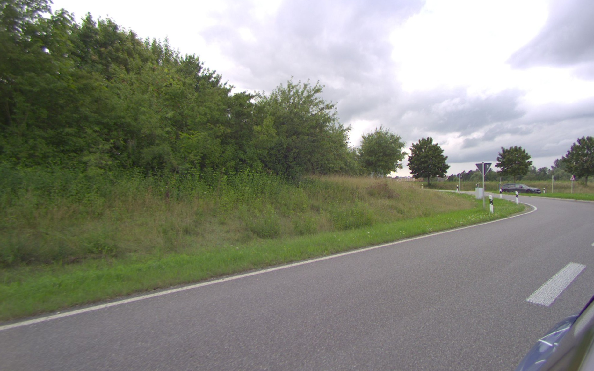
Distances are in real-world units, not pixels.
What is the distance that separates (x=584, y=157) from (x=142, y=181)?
8207cm

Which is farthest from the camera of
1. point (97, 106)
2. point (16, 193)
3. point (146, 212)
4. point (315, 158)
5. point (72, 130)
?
point (315, 158)

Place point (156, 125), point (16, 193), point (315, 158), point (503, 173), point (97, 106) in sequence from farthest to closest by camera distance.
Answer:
point (503, 173)
point (315, 158)
point (156, 125)
point (97, 106)
point (16, 193)

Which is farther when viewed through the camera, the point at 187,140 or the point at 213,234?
the point at 187,140

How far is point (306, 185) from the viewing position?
16.3 meters

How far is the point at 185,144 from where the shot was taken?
12402mm

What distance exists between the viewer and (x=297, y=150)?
54.3ft

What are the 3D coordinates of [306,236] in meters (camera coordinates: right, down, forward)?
(0.29, 1.55, 10.04)

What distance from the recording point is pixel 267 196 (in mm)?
13259

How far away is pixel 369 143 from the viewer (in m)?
35.9

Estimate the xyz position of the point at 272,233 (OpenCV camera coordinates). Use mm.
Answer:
(-769, 1470, 10051)

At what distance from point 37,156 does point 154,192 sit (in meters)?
3.56

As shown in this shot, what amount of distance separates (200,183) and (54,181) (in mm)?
4654

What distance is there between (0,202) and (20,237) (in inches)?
75.7

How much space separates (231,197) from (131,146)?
4.07m

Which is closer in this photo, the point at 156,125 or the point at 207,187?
the point at 207,187

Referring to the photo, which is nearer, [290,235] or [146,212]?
[146,212]

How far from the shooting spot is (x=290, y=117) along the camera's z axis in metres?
16.6

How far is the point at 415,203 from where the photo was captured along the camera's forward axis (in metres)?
18.9

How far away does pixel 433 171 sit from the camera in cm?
6649

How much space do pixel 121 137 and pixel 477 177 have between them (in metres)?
72.0

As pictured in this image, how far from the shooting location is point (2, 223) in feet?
21.4

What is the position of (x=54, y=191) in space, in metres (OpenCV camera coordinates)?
(-6.58, 0.15, 8.55)
